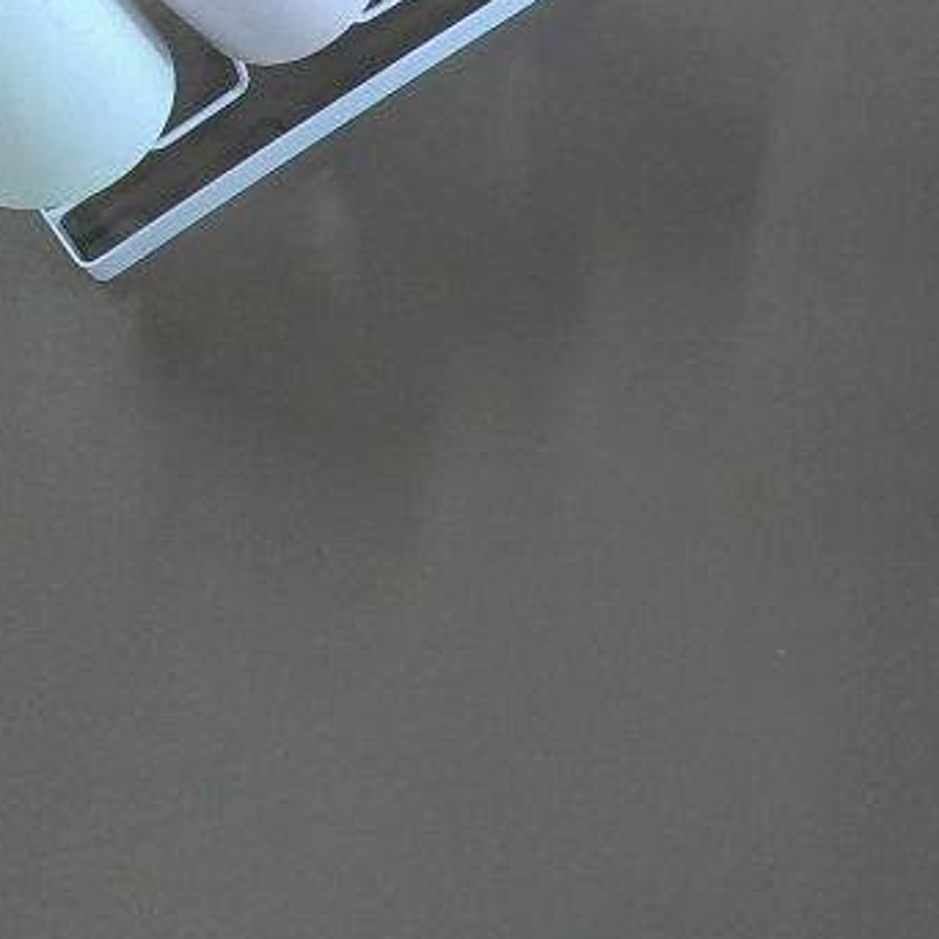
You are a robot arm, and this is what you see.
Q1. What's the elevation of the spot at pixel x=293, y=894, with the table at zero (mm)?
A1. 0 millimetres.

